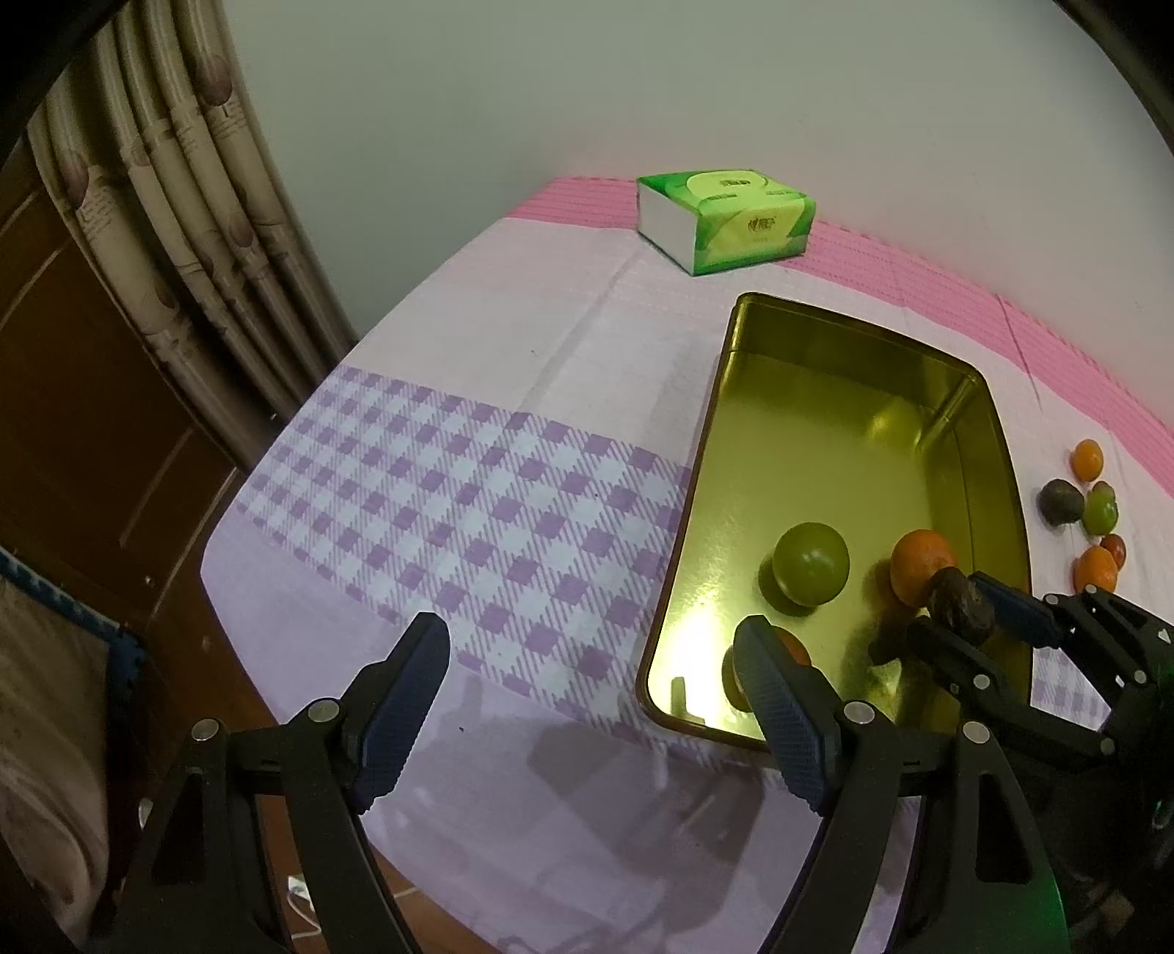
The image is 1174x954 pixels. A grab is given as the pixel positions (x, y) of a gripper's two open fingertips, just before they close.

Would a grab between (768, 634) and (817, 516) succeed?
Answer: Yes

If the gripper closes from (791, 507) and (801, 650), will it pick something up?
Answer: Yes

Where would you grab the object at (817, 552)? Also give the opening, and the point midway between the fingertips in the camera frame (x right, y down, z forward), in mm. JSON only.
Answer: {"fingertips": [[757, 531], [844, 618]], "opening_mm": 59, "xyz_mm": [98, 36, 188]}

